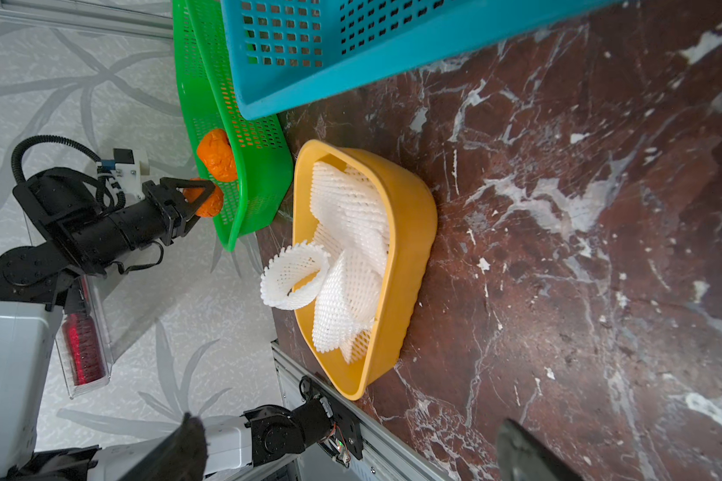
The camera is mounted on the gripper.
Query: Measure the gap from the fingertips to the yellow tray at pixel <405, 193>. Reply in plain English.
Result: 16.9 cm, roughly.
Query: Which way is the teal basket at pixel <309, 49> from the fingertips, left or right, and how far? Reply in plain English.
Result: About 4.3 cm to the left, I think.
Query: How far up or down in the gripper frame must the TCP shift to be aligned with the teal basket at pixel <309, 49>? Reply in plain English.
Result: Move 13.7 cm up.
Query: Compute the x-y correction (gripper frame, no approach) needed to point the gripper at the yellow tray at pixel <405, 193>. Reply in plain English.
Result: Shift 4.2 cm to the right and 3.2 cm up.
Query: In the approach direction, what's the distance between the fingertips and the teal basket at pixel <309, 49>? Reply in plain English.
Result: Approximately 30.5 cm.
